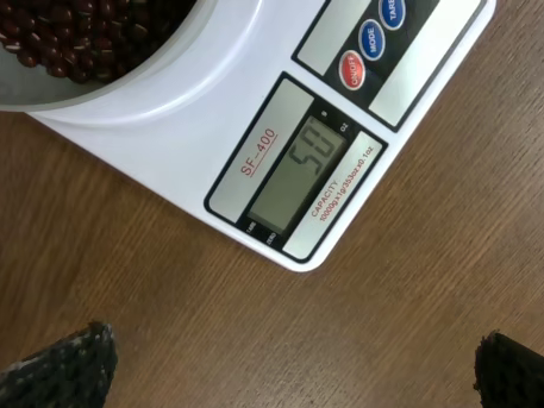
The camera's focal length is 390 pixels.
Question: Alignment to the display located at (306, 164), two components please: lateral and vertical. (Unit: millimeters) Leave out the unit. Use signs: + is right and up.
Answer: [2, 17]

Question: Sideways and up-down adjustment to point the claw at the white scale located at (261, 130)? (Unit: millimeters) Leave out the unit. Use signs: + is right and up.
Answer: [-17, 32]

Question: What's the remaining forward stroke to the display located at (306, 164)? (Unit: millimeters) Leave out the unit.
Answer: 93

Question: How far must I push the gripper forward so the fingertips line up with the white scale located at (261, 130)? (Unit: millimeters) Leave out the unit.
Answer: 93

